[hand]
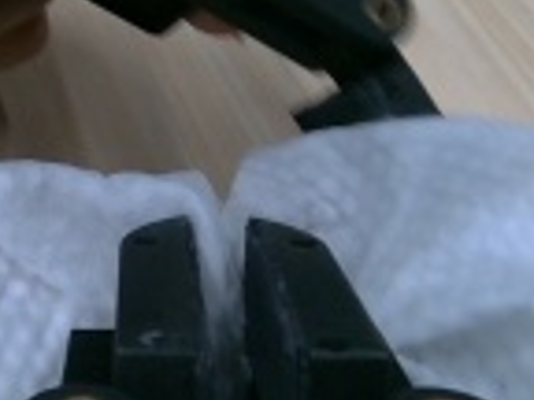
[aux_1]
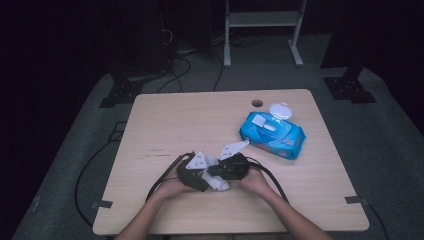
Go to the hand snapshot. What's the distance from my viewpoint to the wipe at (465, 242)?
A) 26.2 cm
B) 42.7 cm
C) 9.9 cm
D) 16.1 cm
C
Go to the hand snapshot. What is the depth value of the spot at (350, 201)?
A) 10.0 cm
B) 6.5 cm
A
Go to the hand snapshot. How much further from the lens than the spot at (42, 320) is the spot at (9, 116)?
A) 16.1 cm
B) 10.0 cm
B
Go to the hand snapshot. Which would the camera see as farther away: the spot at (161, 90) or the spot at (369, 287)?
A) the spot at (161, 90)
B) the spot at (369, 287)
A
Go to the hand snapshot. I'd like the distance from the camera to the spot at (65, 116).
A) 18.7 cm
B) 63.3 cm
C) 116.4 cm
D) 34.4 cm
A
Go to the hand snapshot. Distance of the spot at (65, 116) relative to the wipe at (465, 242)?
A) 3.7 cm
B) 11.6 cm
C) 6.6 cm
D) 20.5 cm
B
